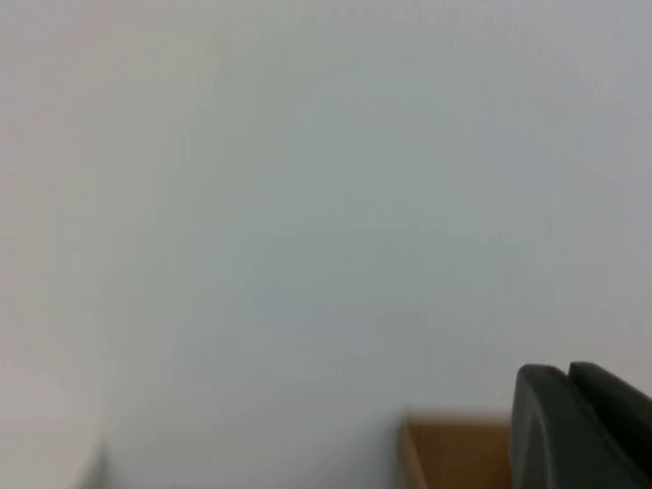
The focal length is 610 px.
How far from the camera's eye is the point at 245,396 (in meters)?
0.69

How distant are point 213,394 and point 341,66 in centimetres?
37.4

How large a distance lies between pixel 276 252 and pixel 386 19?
0.24 metres

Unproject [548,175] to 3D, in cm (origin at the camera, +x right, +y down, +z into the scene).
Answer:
(22.3, -7.7, 61.1)

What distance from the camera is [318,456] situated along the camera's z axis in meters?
0.71

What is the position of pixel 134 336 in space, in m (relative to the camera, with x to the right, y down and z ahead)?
(-0.198, 0.088, 0.655)

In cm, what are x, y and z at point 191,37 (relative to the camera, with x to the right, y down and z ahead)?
(-11.8, -19.5, 55.8)

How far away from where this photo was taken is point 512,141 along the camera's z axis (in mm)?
598

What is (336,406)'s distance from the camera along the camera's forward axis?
69.3 cm

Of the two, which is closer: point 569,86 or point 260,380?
point 569,86

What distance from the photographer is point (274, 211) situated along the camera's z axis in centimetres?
61.3

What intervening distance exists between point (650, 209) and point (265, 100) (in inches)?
15.73

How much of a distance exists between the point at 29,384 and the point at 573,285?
59.0 cm

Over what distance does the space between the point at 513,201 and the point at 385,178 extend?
132 mm

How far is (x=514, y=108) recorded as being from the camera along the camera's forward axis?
58.7 cm

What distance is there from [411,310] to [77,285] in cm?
34.6

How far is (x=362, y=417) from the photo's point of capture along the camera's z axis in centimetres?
69.8

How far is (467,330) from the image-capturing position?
2.179 feet

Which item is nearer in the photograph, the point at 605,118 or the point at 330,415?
the point at 605,118

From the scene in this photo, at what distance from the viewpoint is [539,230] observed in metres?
0.63
